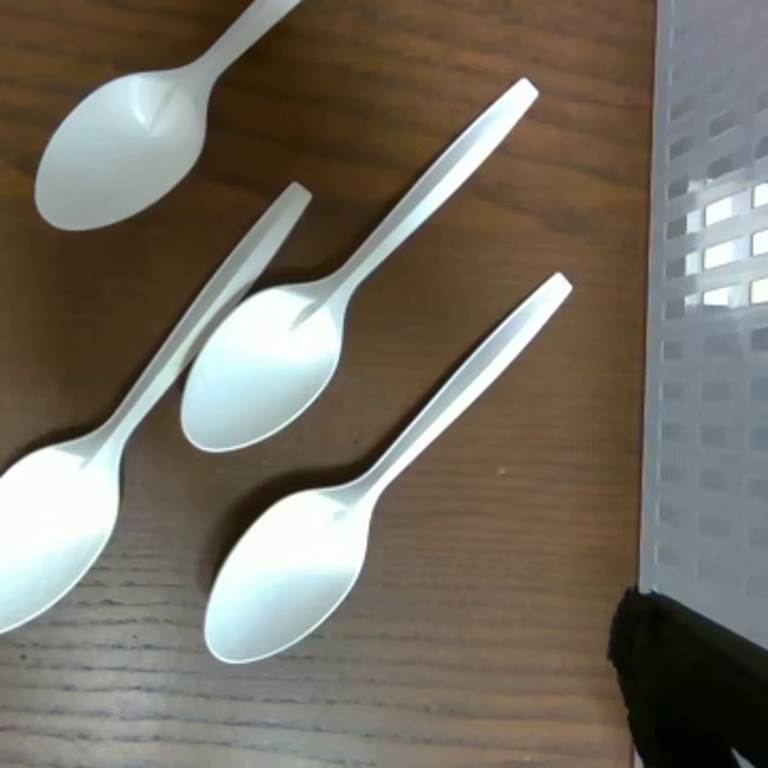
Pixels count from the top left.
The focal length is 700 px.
The lateral correction needed for the thin white utensil handle at x=481, y=370 is to the right.
The along-axis distance from the fingertips to the thin white utensil handle at x=481, y=370 works out to 14.0 centimeters.
Projected onto the approach axis, the distance from the fingertips to the spoon at x=263, y=372 comes to 12.1 centimeters.
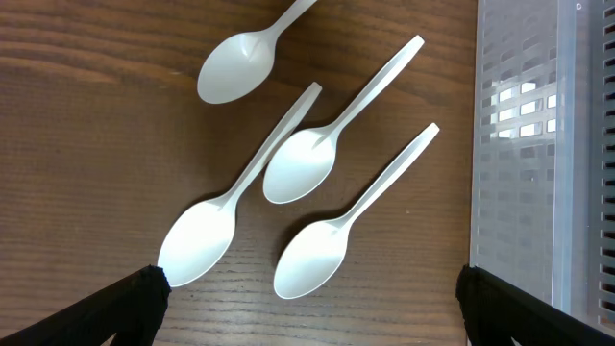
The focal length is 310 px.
The lateral correction needed for the thin white utensil handle at x=398, y=166 is to the right.
The along-axis distance from the fingertips to the spoon at x=302, y=162 works out to 12.3 centimeters.
Projected onto the approach axis, the distance from the fingertips to the thin white utensil handle at x=398, y=166 comes to 14.0 centimeters.
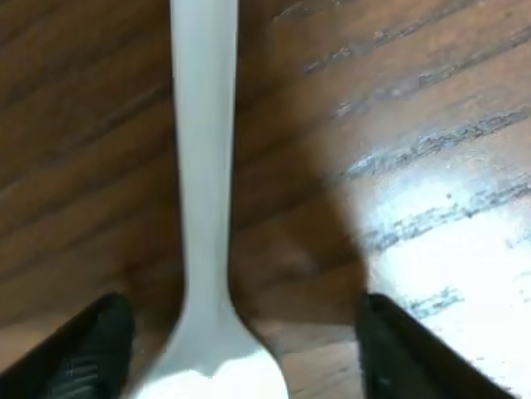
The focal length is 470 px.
The along-axis distance from the fingertips to the thin white utensil handle at x=195, y=58 works out to 1.0 centimeters.
